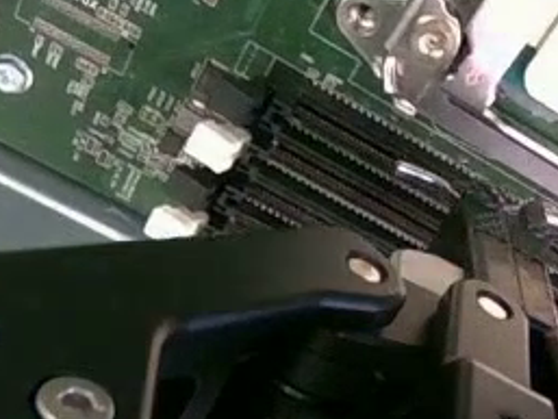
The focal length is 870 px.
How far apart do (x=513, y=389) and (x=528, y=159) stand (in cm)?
8.0

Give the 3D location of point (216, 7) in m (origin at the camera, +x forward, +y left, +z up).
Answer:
(0.165, 0.011, 0.036)

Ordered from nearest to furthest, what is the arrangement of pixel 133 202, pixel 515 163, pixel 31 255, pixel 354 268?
pixel 31 255, pixel 354 268, pixel 515 163, pixel 133 202

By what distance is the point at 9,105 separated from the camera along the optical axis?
0.184 meters

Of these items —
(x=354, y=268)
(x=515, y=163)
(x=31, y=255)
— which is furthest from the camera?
(x=515, y=163)

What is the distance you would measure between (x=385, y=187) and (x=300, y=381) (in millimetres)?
75

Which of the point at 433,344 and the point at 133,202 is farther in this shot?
the point at 133,202

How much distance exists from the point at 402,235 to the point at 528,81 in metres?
0.044

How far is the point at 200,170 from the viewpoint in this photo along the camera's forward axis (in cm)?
16.6

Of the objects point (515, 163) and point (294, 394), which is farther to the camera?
point (515, 163)

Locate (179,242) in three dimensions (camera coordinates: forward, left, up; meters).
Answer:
(0.103, 0.011, -0.004)

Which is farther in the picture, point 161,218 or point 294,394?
point 161,218

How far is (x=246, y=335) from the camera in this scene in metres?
0.097

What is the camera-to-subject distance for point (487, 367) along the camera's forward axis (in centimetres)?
9.6

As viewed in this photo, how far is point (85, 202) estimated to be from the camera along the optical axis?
188 millimetres

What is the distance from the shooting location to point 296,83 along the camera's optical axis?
0.543 feet

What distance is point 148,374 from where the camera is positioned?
8.1 centimetres

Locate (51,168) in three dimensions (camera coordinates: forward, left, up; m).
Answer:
(0.190, 0.046, 0.008)

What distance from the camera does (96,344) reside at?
0.082 metres

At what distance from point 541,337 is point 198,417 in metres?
0.051

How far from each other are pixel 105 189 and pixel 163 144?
0.018 meters

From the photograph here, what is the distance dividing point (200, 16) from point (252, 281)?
3.10 inches

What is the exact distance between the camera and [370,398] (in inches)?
4.28
